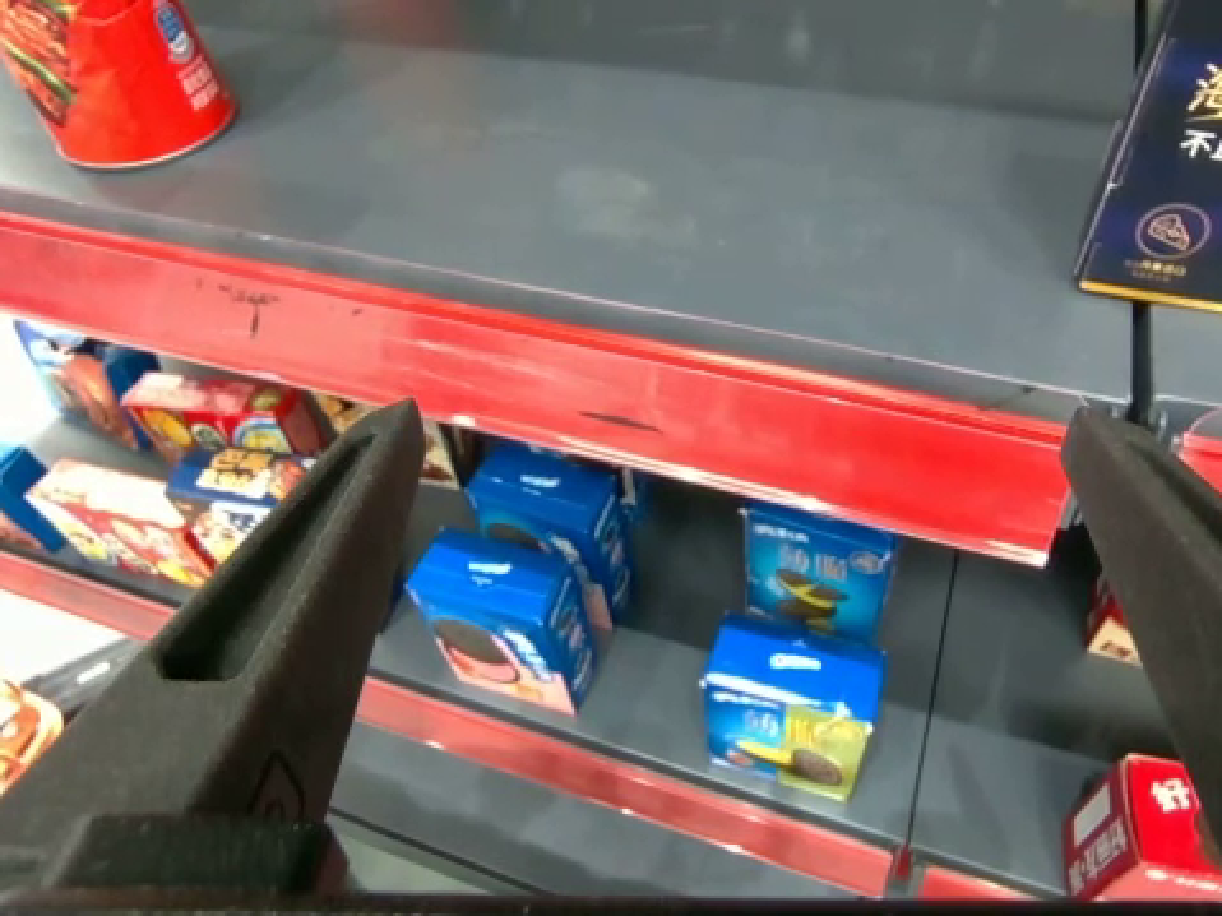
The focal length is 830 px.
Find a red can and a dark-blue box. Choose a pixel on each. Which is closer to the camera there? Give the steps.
Red can: pixel (108, 62), depth: about 29.8 cm
Dark-blue box: pixel (792, 682), depth: about 49.7 cm
Comparison: 29.8 < 49.7
Closer: red can
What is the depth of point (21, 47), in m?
0.291
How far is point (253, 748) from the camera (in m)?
0.071
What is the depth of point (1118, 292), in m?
0.261
